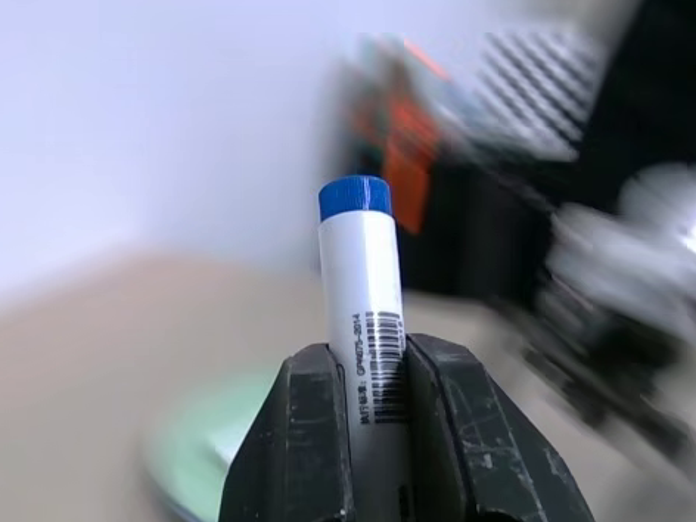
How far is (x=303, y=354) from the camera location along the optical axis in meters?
0.092

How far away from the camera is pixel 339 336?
9.6 centimetres

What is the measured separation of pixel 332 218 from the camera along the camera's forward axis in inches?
4.03

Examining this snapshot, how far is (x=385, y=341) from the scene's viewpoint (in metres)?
0.094

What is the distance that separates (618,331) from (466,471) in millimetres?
201

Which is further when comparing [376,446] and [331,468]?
[376,446]

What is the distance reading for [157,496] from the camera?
1.127 ft

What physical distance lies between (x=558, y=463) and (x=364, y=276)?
0.043 m

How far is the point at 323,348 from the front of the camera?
96 mm

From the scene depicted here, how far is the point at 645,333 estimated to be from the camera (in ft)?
0.796

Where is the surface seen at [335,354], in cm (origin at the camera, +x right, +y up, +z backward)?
(-0.2, -1.6, -9.5)

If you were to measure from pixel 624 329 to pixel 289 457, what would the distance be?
212mm

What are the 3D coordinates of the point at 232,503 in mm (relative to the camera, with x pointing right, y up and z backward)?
(-13, -27, -63)

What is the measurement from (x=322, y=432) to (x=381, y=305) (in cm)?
3.3

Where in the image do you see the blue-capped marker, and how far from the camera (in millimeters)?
[364, 294], 97 millimeters

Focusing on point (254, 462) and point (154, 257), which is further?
point (154, 257)

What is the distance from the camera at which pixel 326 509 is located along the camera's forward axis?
5.9 centimetres

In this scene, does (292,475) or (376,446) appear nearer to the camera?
(292,475)
